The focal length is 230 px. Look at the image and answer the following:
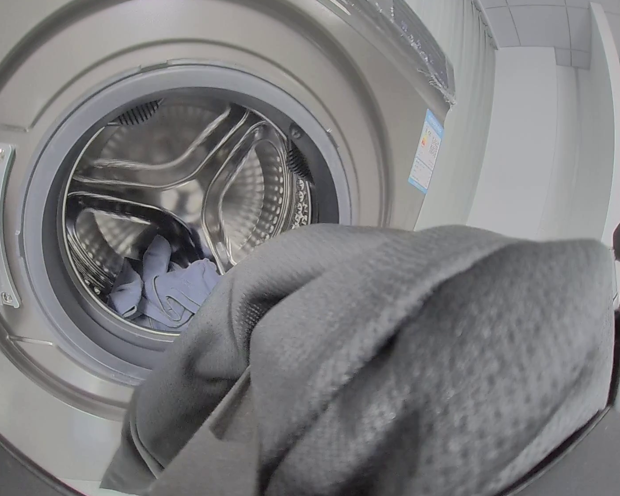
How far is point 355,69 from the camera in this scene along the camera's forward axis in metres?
0.191

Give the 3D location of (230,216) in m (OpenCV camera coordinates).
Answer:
(-0.170, -0.068, 0.473)

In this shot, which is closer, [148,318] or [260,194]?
[148,318]

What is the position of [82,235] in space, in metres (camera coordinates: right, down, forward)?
(-0.420, -0.016, 0.305)

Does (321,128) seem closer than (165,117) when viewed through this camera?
Yes

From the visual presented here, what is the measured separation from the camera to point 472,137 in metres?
1.657

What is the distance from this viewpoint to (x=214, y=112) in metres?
0.376

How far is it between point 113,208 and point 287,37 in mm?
411

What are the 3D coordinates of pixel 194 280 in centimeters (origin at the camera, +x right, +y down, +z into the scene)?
(-17.7, 5.2, 32.6)

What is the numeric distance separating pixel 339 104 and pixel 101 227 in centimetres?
45.3

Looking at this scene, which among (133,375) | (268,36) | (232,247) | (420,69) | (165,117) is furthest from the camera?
(232,247)

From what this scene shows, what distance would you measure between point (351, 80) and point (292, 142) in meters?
0.091

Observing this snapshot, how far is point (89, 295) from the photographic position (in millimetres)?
182

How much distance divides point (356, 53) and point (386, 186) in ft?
0.514

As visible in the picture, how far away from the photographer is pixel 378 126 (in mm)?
236

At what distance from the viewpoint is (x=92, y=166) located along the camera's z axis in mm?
282

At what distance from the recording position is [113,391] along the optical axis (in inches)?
6.50

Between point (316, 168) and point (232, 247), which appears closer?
point (316, 168)

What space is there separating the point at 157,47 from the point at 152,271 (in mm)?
326

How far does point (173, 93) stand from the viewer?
128mm

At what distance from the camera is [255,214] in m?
0.527

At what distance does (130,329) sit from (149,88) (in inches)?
10.19

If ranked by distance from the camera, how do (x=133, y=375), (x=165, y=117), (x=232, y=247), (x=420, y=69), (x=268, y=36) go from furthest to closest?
1. (x=232, y=247)
2. (x=165, y=117)
3. (x=420, y=69)
4. (x=133, y=375)
5. (x=268, y=36)
